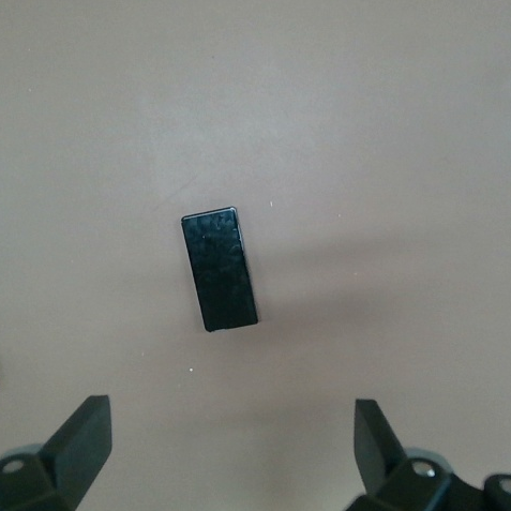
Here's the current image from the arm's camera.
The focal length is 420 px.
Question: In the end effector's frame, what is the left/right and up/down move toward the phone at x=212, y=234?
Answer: left by 5.2 centimetres, up by 4.7 centimetres

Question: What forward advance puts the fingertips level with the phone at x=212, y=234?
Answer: 38.0 centimetres

